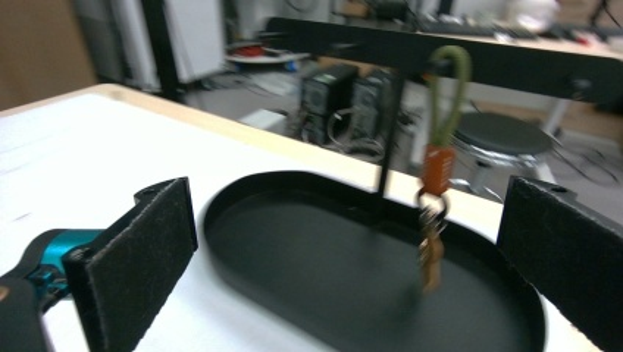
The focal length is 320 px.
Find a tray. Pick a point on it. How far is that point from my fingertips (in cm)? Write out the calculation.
Where the fingertips would meet: at (336, 194), depth ~ 11.2 cm
Tray: at (312, 241), depth ~ 31.9 cm
Forward = object depth - fingertip depth = 31.9 - 11.2 = 20.7 cm
Right of the fingertips ~ -0.8 cm
Down from the fingertips ~ 5.9 cm
Distance = sqrt(forward**2 + right**2 + down**2) = sqrt(20.7**2 + (-0.8)**2 + 5.9**2) = 21.5 cm
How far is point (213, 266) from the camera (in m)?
0.27
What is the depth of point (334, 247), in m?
0.31
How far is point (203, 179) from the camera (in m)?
0.40
